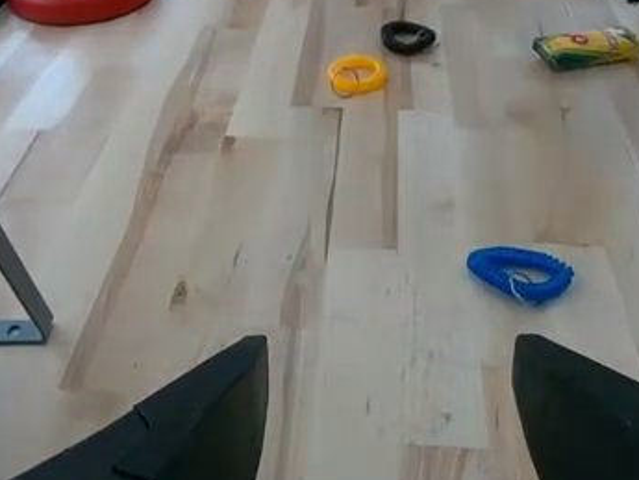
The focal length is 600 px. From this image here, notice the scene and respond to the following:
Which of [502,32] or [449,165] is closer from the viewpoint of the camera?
[449,165]

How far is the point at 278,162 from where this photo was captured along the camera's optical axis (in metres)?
0.435

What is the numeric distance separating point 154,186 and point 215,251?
8.0cm

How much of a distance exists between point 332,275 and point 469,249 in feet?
0.289

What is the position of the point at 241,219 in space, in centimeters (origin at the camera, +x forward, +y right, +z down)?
(39.4, -5.0, -1.3)

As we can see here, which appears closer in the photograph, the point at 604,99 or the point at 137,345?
the point at 137,345

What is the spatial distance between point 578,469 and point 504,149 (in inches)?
15.21

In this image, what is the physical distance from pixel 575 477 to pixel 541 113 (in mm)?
436

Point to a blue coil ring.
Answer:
(521, 275)

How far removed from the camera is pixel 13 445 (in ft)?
0.939

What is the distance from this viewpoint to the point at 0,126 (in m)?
0.473

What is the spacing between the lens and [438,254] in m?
0.368

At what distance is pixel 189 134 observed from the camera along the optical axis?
0.461 metres

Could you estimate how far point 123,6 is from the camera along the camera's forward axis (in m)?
0.602

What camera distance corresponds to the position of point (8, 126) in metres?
0.473

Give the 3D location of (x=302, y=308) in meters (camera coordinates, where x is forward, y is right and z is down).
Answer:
(0.341, -0.009, 0.039)

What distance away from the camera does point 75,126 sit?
47.1 cm

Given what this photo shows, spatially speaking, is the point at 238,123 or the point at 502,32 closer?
the point at 238,123
